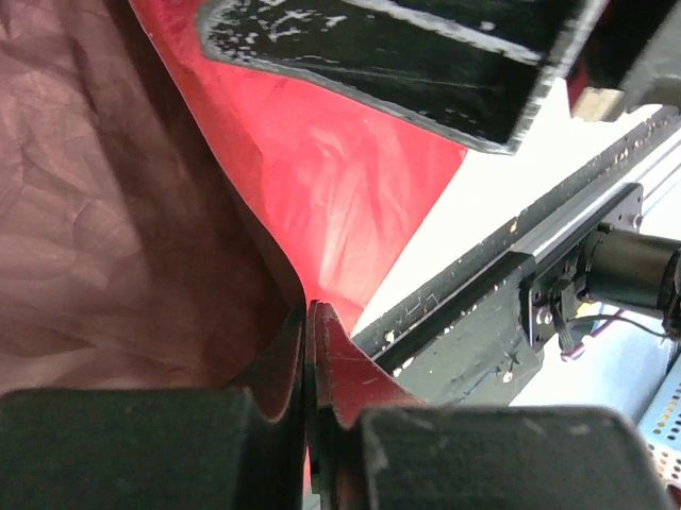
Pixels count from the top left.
Point (179, 206) sits 16 centimetres from the camera.
Point (555, 35) sits 8 centimetres from the camera.
Point (667, 213) sits 54 centimetres from the camera.
Point (169, 164) sits 15 centimetres from the camera.
Point (584, 428) sits 3 centimetres from the camera.
